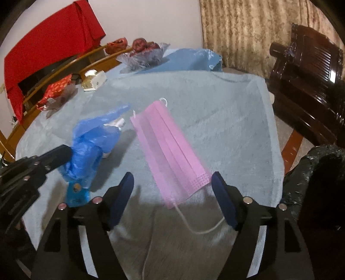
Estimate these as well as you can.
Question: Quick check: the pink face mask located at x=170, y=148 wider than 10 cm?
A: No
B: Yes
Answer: A

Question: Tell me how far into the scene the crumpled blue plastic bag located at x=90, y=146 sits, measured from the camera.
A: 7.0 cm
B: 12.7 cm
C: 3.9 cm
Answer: B

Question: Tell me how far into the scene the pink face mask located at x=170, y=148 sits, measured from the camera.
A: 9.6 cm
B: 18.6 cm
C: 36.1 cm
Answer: B

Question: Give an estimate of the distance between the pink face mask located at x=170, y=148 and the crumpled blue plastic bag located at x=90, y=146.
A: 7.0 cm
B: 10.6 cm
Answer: B

